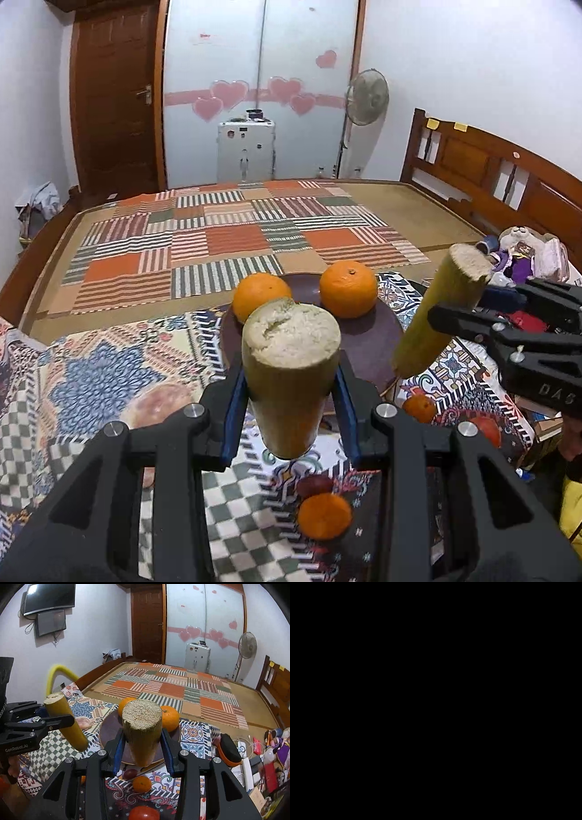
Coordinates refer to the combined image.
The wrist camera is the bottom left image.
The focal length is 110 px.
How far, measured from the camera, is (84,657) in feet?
4.69

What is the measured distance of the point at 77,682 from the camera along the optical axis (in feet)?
2.48

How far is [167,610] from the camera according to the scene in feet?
4.60

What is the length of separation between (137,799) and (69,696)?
73.3cm

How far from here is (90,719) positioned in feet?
1.06

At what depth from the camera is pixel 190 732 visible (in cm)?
27.2

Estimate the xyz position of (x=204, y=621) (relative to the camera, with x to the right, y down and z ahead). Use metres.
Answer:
(1.072, -1.392, 1.276)

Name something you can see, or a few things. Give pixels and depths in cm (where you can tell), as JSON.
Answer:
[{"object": "dark plum-like fruit", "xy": [130, 773], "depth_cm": 18.0}, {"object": "dark round plate", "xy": [109, 729], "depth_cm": 27.1}, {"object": "red tomato", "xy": [144, 813]}]

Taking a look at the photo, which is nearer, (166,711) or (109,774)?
(109,774)

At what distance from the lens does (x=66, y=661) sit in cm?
113.4

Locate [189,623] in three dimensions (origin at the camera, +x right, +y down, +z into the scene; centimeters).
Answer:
(81.3, -138.6, 141.9)

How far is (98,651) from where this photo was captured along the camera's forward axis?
1682 millimetres

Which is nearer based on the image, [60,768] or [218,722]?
[60,768]

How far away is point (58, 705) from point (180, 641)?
2.08m

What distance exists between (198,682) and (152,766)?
929 millimetres

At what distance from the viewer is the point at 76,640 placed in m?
1.17

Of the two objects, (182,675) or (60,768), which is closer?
(60,768)

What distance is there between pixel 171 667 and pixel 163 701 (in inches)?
27.02
